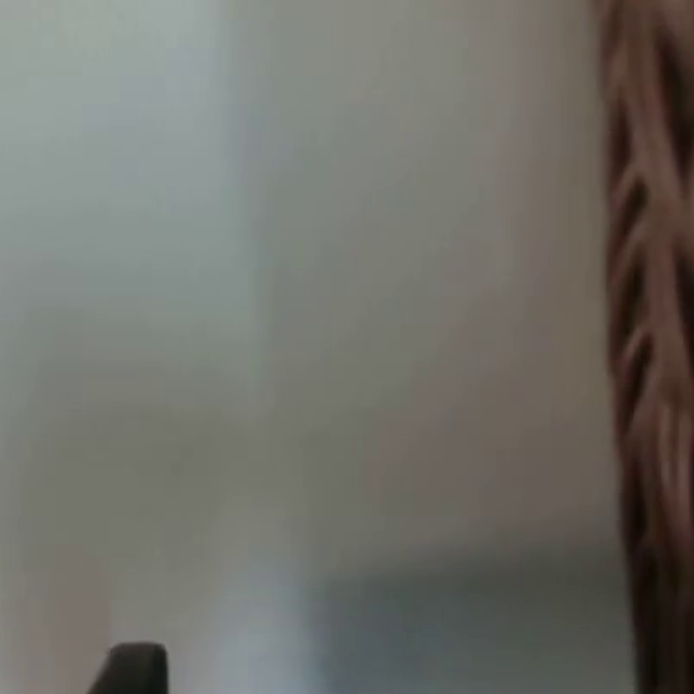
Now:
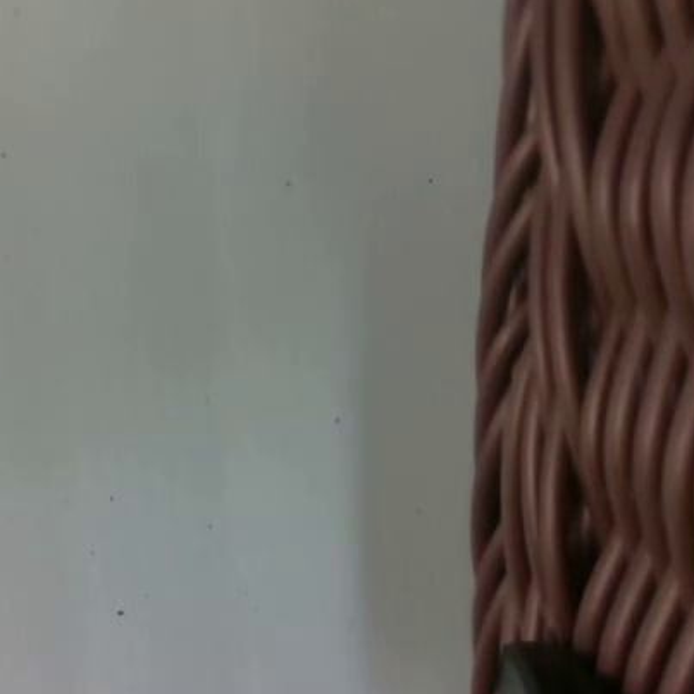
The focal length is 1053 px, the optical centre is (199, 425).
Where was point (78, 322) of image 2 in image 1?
out of view
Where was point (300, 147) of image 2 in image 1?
out of view
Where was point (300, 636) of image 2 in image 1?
out of view
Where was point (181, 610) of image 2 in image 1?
out of view
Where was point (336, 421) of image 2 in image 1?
out of view
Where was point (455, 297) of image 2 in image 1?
out of view
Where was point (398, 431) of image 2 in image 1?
out of view
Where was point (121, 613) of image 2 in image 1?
out of view
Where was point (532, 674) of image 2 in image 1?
on the gripper
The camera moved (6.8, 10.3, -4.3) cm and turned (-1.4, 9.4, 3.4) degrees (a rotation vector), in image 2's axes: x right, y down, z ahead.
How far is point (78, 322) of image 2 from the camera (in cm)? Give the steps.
Match in image 1: out of view, so can't triangulate
Depth ≈ 21.8 cm
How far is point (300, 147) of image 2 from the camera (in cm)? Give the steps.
Match in image 1: out of view, so can't triangulate
Depth ≈ 23.5 cm
